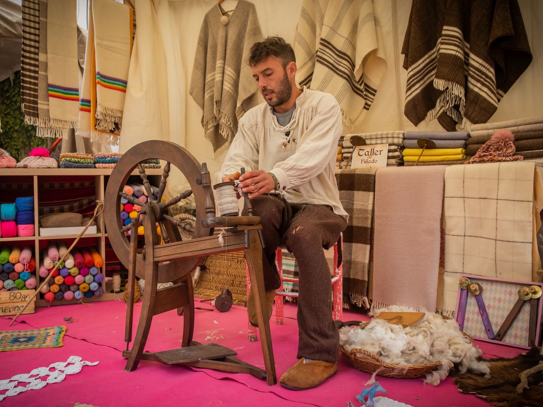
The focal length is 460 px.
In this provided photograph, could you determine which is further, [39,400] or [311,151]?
[311,151]

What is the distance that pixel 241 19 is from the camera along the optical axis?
13.5 ft

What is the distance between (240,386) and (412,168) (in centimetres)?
182

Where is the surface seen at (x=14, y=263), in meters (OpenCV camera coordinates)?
(-1.90, 0.44, 3.33)

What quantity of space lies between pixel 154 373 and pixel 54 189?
2288mm

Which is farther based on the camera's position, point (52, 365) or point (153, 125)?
point (153, 125)

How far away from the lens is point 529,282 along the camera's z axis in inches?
102

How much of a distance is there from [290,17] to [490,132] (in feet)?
6.68

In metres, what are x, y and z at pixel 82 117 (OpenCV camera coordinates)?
(-1.70, -0.78, 4.08)

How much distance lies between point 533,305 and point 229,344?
5.51 feet

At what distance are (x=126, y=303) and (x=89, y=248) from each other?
59 centimetres

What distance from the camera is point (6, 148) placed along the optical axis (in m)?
4.30

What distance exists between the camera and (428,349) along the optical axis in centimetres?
213

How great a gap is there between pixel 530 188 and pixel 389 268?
0.97 m

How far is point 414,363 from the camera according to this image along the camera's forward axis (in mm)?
2113

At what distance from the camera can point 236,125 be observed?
164 inches

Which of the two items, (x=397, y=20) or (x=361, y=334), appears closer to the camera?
(x=361, y=334)

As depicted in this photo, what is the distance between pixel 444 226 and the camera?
3.02 meters

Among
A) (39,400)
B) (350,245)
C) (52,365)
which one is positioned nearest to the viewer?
(39,400)

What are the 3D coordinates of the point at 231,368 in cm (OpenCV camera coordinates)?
(-18, 76, 210)

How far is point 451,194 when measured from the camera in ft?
9.53

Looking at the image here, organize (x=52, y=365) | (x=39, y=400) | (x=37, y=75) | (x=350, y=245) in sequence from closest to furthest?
(x=39, y=400) → (x=52, y=365) → (x=350, y=245) → (x=37, y=75)

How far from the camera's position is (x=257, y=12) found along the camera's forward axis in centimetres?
420
